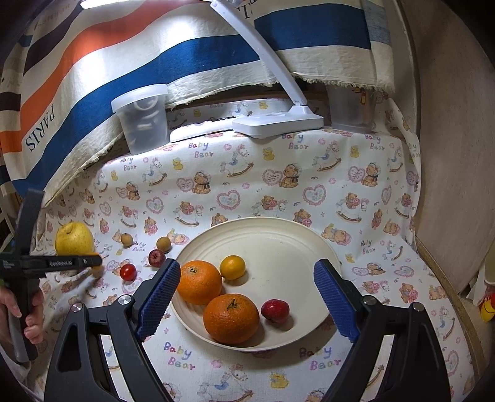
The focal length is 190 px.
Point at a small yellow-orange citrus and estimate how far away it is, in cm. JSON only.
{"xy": [233, 267], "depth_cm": 20.6}
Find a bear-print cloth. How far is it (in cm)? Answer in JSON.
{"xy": [247, 185], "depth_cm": 28.2}
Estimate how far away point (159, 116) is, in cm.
26.6
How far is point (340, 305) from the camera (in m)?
0.071
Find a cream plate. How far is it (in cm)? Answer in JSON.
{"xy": [278, 235], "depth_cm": 26.9}
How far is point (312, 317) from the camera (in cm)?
15.1
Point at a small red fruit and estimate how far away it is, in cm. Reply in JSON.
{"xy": [274, 310], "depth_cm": 15.0}
